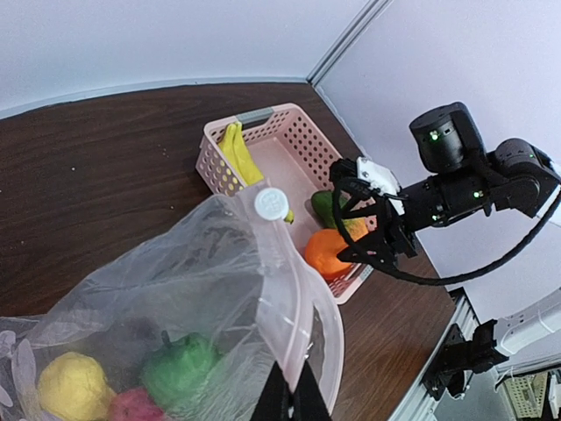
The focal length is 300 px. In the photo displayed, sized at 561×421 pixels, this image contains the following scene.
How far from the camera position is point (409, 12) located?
1.780 feet

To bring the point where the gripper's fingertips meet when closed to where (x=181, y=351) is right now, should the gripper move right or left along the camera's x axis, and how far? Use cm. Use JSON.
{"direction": "left", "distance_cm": 9.2}

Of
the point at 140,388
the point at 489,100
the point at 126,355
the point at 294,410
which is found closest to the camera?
the point at 294,410

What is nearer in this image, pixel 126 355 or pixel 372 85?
pixel 126 355

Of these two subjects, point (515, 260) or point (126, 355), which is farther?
point (515, 260)

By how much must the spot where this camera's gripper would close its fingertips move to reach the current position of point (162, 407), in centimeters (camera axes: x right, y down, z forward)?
(-10.8, 10.7, 10.9)

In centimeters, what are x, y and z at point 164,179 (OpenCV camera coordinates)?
(-17.7, -5.7, 39.5)

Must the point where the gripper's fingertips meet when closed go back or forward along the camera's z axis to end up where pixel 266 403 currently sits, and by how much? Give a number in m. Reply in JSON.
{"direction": "back", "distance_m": 0.027}

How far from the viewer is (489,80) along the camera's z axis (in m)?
0.484

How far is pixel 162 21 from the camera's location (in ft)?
1.226

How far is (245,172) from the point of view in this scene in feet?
1.433

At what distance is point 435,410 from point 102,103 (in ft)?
2.686

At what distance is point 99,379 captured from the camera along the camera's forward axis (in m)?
0.202

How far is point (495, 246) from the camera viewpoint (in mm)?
585

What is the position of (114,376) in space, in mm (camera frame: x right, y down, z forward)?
(-160, 145, 214)

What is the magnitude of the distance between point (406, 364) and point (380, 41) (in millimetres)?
724

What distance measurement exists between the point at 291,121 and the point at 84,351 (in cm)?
47.2

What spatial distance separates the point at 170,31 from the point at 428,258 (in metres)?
0.721

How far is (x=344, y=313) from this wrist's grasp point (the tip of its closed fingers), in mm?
381

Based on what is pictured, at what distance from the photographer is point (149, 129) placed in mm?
418

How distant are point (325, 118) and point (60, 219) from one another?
0.598m

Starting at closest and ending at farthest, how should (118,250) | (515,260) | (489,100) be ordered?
(118,250)
(489,100)
(515,260)

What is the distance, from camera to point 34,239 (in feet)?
0.860

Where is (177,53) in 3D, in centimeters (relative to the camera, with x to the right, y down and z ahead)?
(-20.0, -30.2, 45.3)

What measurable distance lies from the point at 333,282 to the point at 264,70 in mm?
512

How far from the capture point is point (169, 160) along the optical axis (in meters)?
0.413

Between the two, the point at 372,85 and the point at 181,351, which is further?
the point at 372,85
